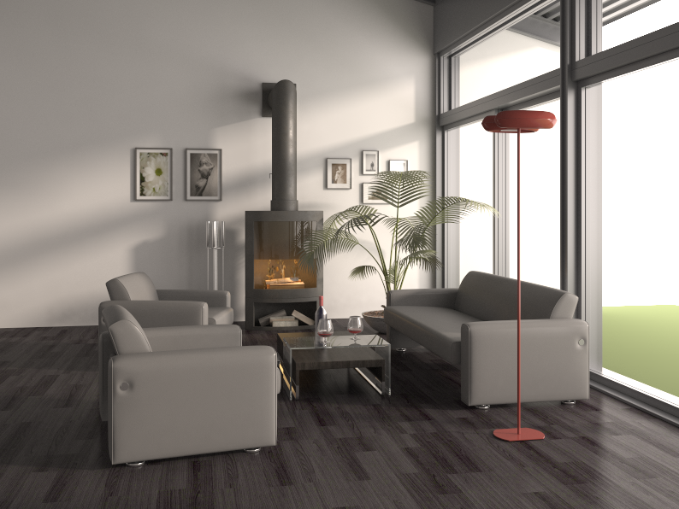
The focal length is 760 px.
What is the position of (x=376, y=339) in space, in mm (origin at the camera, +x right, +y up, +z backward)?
(259, -590, -5320)

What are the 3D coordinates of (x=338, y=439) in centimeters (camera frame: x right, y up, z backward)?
(-1, -101, -421)

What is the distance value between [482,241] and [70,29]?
521 cm

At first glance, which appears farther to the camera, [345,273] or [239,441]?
[345,273]

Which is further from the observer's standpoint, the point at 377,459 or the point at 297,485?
the point at 377,459

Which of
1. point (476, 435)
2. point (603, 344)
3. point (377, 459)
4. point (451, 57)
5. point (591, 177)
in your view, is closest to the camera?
point (377, 459)

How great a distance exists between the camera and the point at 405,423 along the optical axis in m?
4.52

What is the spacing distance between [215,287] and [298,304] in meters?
0.91

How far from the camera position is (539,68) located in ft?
29.6

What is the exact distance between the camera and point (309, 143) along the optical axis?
8556mm

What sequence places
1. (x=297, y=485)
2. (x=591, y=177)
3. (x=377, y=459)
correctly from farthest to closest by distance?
(x=591, y=177) → (x=377, y=459) → (x=297, y=485)

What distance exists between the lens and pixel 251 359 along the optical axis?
392cm

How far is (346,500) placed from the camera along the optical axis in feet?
11.0

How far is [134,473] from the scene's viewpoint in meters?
3.69

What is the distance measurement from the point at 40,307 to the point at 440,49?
5.23 metres

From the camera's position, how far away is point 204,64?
829cm

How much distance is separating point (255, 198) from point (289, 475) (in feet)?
16.9

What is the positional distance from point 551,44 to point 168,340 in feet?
21.3

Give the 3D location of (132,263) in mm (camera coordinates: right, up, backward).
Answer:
(-2246, -95, -8286)

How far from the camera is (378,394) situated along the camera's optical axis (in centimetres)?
522

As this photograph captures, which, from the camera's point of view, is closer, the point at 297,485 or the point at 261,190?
the point at 297,485

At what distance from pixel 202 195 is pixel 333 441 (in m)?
4.74

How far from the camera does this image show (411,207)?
883 centimetres
